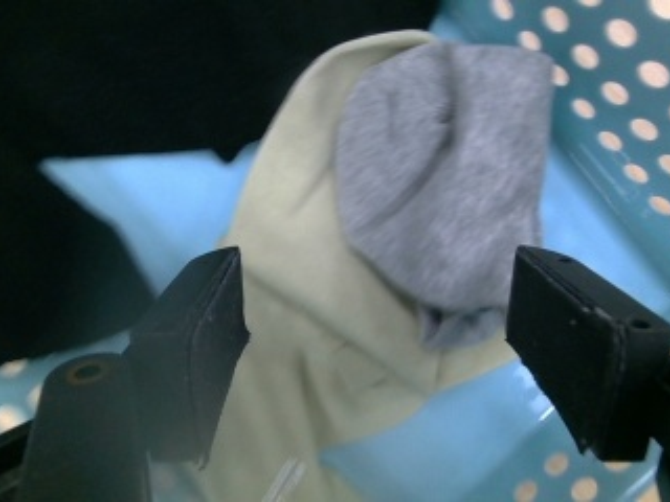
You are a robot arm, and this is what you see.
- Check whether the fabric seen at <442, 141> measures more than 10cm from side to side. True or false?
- False.
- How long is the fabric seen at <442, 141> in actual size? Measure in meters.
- Maybe 0.098m.
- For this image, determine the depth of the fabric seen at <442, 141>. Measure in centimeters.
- That's 15.1cm.
